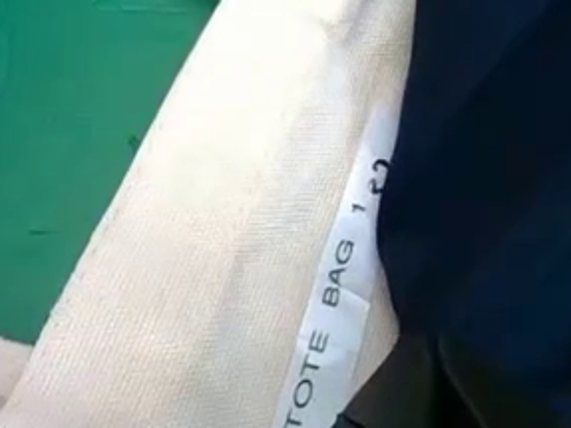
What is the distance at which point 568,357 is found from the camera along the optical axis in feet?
0.417

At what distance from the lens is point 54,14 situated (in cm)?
13.9

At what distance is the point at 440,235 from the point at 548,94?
0.140ft

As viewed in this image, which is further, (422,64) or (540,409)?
(422,64)

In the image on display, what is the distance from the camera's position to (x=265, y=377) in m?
0.119

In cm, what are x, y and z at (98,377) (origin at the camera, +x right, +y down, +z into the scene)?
(-3.2, 2.9, 11.5)

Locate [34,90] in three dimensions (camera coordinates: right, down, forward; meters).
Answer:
(-0.049, -0.024, 0.133)

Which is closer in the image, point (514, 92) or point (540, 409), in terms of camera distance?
point (540, 409)

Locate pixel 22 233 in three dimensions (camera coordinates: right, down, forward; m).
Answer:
(-0.048, 0.004, 0.124)

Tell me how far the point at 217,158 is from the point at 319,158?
0.020m

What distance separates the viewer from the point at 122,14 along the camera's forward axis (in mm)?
141

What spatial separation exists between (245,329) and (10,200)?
5.0cm

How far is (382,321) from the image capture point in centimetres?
12.7

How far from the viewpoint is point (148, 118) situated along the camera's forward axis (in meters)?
0.134

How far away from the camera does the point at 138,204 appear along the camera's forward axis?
0.127 metres

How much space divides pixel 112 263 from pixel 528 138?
0.296 feet

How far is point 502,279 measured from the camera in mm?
127

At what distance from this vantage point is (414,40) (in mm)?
143

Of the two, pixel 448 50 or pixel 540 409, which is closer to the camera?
pixel 540 409

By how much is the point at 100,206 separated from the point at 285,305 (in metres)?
0.040

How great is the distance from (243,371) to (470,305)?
0.152 ft
